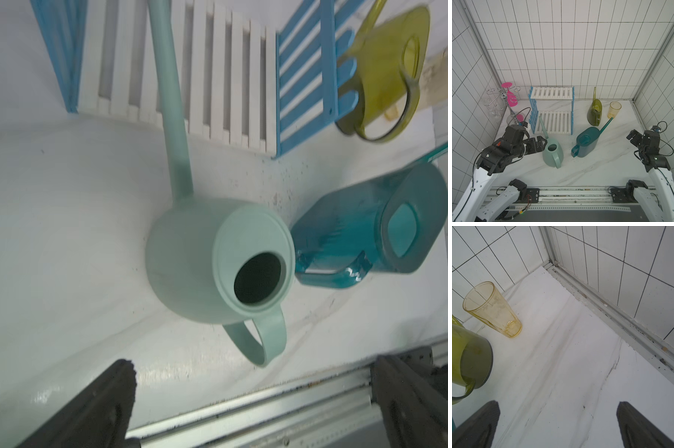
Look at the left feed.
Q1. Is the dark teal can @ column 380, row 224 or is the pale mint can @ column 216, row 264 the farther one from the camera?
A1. The dark teal can is further away.

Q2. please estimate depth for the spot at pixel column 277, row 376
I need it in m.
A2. Estimated at 0.389 m.

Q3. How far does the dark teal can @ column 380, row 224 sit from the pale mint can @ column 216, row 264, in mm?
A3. About 193 mm, straight-line.

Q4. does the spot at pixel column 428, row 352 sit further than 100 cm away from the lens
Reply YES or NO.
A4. NO

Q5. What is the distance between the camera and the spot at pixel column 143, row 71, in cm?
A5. Maybe 33.6 cm.

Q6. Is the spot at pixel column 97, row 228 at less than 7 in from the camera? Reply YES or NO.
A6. NO

